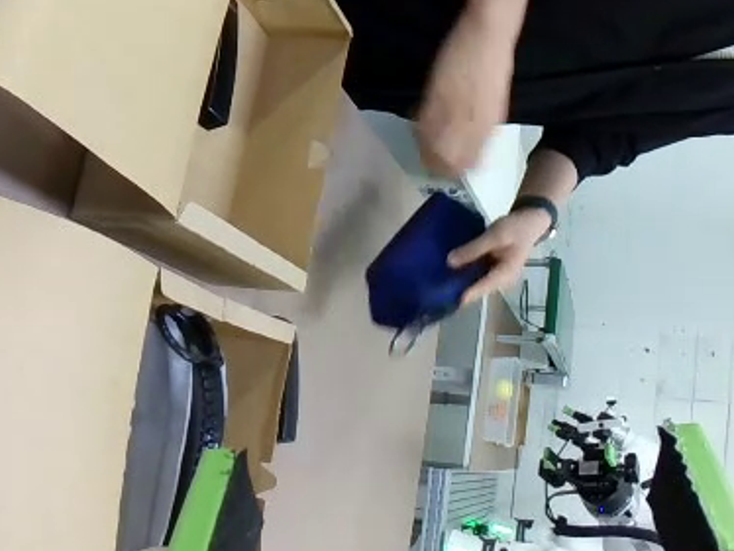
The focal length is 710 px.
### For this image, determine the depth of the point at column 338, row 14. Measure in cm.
59 cm

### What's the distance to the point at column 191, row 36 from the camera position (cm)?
39 cm

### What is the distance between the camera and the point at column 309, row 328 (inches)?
30 in

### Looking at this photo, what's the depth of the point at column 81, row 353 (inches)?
13 in

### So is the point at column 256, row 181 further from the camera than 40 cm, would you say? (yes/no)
Yes

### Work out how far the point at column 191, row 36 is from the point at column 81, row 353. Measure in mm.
188 mm

